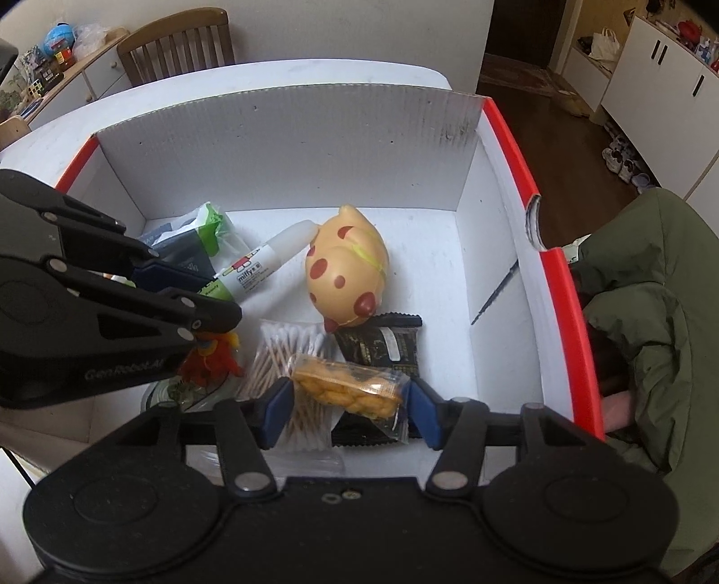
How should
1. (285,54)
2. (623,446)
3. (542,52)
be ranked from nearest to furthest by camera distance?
(623,446)
(285,54)
(542,52)

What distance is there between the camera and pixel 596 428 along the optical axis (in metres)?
0.082

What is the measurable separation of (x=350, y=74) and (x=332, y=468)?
451 mm

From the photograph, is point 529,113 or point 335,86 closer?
point 335,86

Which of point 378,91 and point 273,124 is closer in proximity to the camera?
point 378,91

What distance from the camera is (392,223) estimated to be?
250 mm

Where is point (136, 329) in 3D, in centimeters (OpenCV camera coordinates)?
(-7.0, 0.7, 9.1)

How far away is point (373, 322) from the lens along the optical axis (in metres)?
0.190

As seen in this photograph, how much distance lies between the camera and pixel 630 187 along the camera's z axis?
1.377 m

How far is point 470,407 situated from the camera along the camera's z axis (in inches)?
3.67

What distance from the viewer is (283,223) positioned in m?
0.252

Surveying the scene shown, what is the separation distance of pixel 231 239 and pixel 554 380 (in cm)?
19.1

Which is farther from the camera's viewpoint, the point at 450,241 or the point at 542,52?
the point at 542,52

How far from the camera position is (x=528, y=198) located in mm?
128

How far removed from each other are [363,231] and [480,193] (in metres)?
0.080

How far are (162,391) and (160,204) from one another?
0.162m

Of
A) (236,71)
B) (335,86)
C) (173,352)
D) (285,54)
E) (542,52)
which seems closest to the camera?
(173,352)

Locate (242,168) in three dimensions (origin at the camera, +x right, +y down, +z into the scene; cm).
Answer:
(-8.0, -10.1, 21.9)

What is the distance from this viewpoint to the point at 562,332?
10.4 cm

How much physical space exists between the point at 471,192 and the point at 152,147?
0.757 feet

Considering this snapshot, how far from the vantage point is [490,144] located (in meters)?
0.163

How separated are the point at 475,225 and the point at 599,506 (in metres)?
0.192

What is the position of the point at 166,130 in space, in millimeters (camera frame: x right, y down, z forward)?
(-129, -122, 180)
